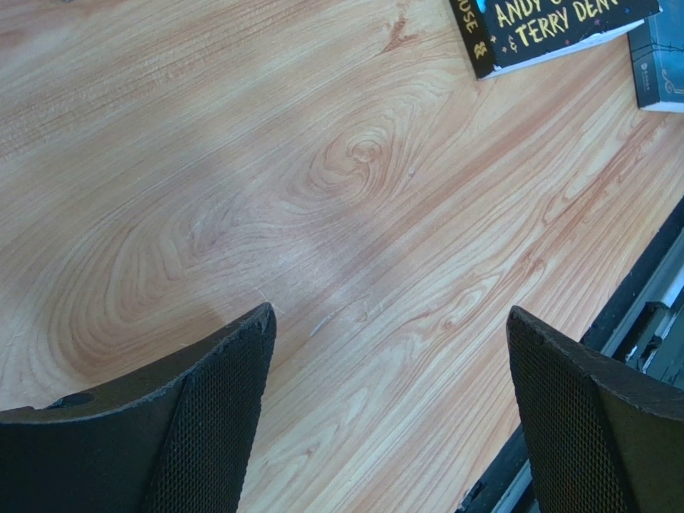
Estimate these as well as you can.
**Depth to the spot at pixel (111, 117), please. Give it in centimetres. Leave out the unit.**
17.0

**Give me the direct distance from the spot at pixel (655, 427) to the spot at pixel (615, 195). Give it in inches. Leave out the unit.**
11.0

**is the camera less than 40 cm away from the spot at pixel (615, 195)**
Yes.

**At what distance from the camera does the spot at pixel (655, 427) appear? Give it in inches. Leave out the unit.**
2.4

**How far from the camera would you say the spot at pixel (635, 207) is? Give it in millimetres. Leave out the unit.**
303

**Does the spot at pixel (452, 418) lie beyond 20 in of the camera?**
No.

